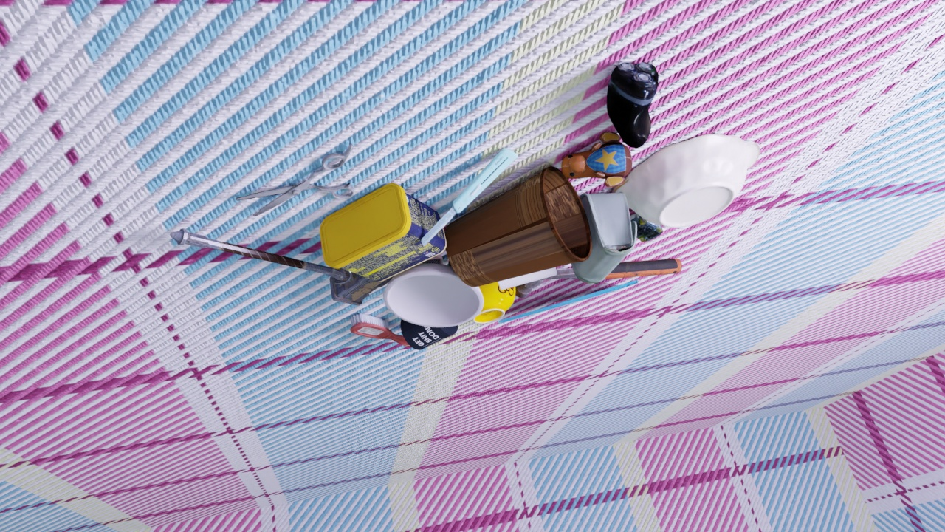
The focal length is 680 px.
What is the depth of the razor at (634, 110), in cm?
79.1
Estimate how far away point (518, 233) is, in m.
0.865
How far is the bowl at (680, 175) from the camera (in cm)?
98.2
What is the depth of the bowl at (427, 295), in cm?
101.8
